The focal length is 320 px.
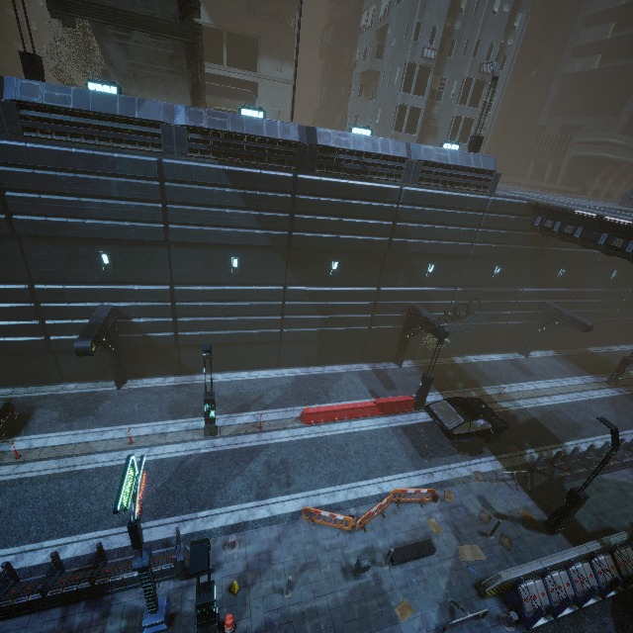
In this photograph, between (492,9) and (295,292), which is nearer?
(295,292)

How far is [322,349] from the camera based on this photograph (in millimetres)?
21406

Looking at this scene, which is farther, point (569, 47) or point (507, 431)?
point (569, 47)

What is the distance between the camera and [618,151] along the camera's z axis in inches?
1433

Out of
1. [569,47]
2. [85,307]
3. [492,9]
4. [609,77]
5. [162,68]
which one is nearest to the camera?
[85,307]

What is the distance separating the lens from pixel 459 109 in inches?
1172

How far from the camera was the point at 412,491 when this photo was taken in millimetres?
13484

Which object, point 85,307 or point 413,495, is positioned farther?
point 85,307

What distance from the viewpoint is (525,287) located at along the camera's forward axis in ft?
78.9

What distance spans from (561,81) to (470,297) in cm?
3983

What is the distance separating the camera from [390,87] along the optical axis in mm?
28766

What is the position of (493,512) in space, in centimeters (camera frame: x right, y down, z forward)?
(783, 871, 1404)

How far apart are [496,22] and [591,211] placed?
22.4 m

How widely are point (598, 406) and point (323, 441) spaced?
20.0 metres

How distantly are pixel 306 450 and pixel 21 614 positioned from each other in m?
10.6

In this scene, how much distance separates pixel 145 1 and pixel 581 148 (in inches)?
1832

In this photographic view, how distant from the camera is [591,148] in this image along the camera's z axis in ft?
121

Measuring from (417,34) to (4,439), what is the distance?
38.4 metres

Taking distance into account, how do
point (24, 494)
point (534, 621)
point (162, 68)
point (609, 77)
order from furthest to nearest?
point (609, 77) → point (162, 68) → point (24, 494) → point (534, 621)

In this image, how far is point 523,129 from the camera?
43.2 m

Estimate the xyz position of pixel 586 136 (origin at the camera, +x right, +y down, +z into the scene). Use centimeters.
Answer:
(3164, -2107, 3716)

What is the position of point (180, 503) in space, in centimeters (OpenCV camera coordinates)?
(-546, 752, 1270)

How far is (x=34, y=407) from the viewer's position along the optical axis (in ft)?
52.1
